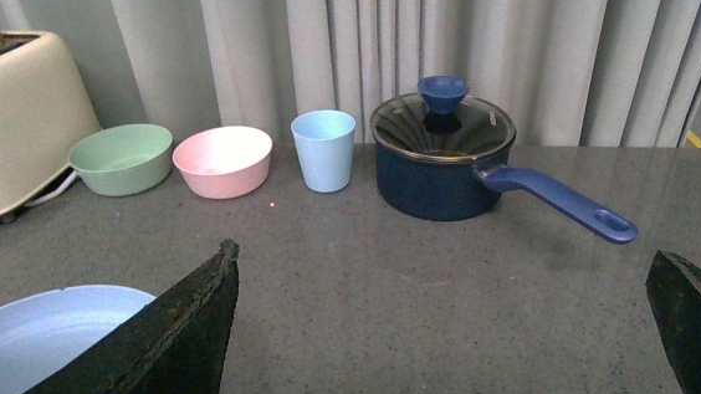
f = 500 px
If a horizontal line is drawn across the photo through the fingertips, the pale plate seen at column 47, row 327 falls below it.
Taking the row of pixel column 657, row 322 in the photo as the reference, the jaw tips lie above it.
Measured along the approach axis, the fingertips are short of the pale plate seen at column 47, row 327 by 20.1 centimetres.
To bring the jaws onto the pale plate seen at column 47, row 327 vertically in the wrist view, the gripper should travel 25.7 centimetres down.
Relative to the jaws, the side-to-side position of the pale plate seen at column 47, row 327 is 29.8 centimetres to the left.
